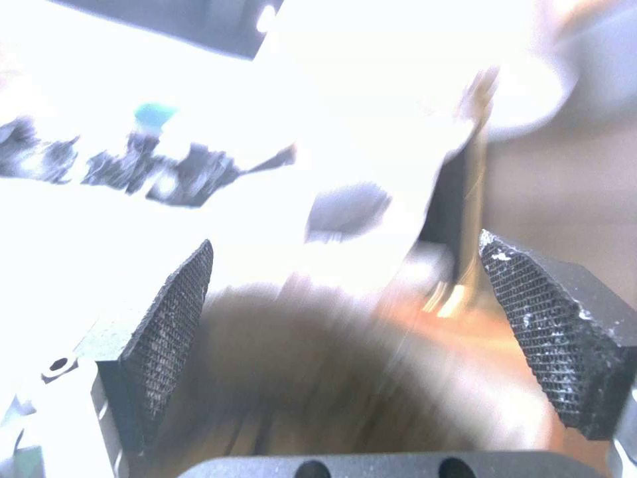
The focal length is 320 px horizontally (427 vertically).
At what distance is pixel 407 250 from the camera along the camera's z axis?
68.6cm

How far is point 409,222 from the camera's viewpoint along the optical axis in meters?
0.700
